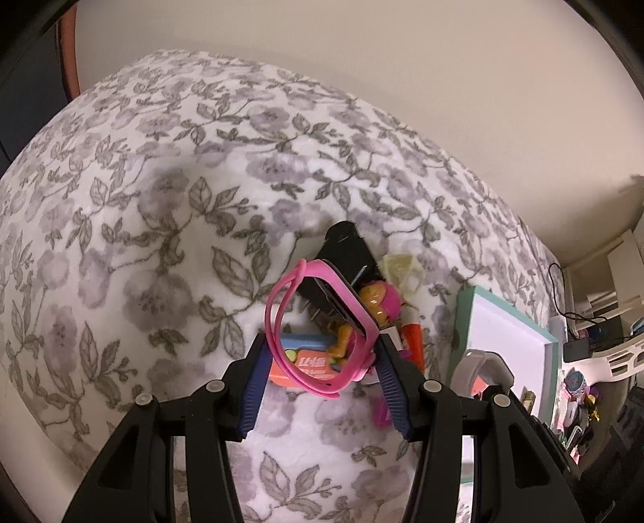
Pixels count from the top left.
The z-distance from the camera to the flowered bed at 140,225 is 19.5 cm.
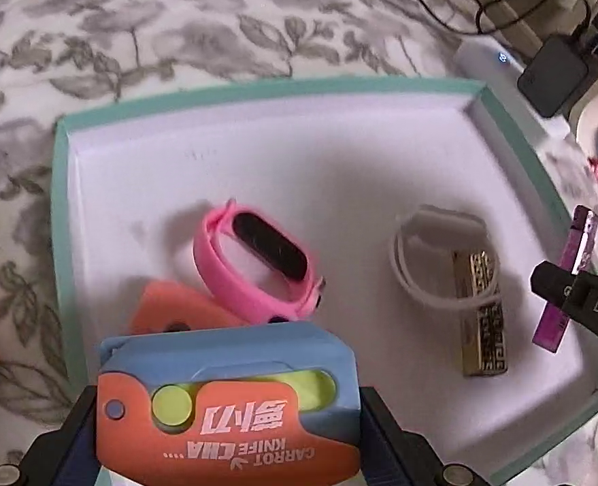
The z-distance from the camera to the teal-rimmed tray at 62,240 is 15.9 cm.
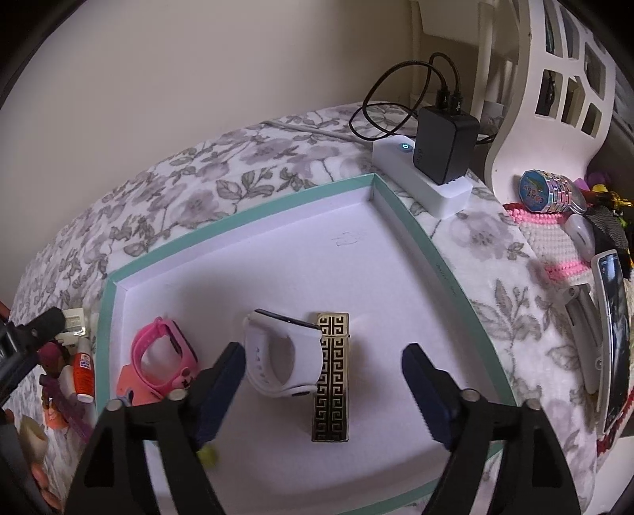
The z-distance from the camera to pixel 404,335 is 15.4 cm.
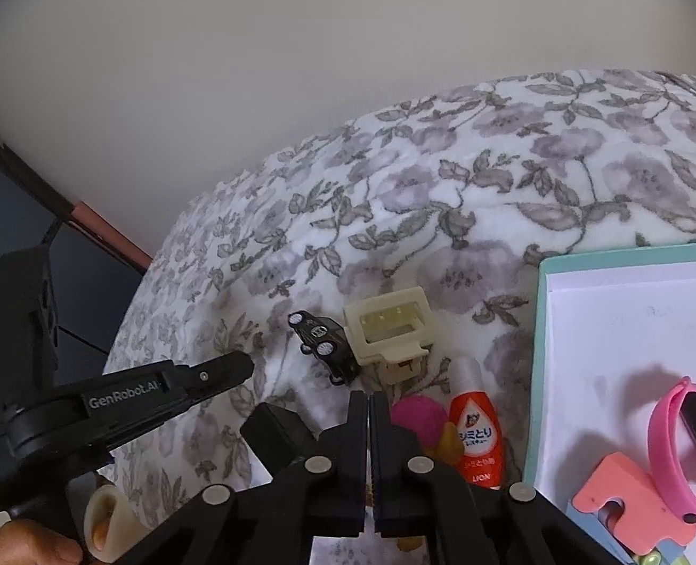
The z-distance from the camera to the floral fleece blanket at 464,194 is 24.8 cm.
